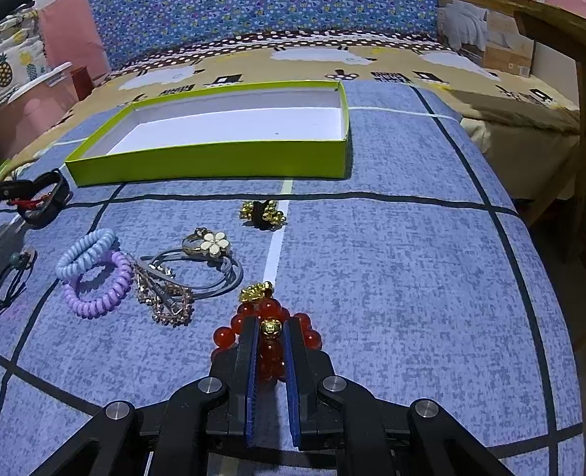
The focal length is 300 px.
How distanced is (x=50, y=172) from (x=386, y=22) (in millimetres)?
1468

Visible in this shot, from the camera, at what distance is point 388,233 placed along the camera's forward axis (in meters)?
0.180

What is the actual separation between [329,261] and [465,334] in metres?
0.086

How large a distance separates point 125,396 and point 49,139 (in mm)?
826

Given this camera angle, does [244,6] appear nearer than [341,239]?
No

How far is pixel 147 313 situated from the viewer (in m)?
0.150

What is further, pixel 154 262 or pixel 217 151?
pixel 217 151

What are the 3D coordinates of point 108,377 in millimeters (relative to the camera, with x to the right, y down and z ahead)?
(-93, 71, 119)

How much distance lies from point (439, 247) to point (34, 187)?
1.204 feet

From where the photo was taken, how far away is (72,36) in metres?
0.983

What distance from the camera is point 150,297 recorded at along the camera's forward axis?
153mm

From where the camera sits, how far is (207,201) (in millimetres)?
214

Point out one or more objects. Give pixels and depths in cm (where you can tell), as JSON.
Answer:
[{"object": "red bead bracelet", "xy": [268, 338]}, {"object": "blue cloth", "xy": [392, 275], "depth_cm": 15.8}]

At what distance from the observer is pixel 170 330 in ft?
0.465

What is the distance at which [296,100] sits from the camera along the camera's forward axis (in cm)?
32.3

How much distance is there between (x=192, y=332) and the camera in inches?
5.51

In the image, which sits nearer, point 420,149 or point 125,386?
point 125,386

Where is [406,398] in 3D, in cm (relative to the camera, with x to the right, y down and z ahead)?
(5.1, 6.9, 11.1)
